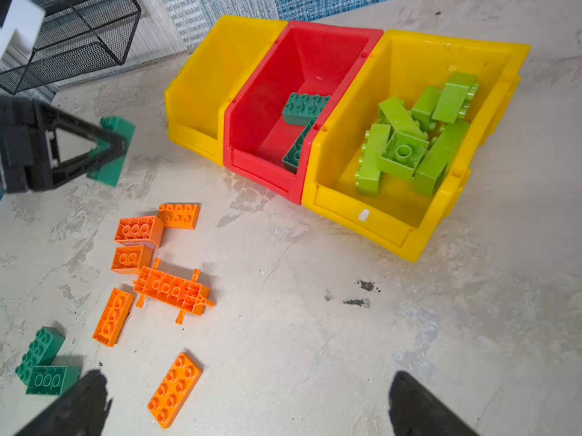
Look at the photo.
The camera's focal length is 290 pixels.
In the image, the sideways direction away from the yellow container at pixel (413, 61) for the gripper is left.
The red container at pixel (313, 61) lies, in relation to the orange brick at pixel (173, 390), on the right side of it in the image.
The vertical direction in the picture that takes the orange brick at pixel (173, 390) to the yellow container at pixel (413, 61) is up.
